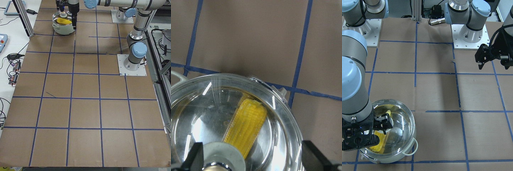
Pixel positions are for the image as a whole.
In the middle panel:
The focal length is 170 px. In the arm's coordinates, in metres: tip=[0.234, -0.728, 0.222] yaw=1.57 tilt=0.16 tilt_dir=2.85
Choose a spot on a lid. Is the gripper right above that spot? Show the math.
Lid: at (188, 120)
Going straight down, the gripper lands at: (243, 122)
Gap right in the image ≈ -0.105 m
Gap up in the image ≈ -0.001 m
Image right, in the arm's axes = (cos(yaw), sin(yaw)) = (cos(1.57), sin(1.57)) = (0.001, 1.000)
Image up, in the arm's axes = (-sin(yaw), cos(yaw)) = (-1.000, 0.001)
Move = gap right × image right + gap up × image up = -0.105 × (0.001, 1.000) + (-0.001) × (-1.000, 0.001) = (0.001, -0.105) m
Goal = tip + move = (0.234, -0.728) + (0.001, -0.105) = (0.235, -0.833) m
Length of the move = √(0.001² + (-0.105)²) = 0.105 m
Lined up (within 0.02 m)? 0.105 ≥ 0.02, so no
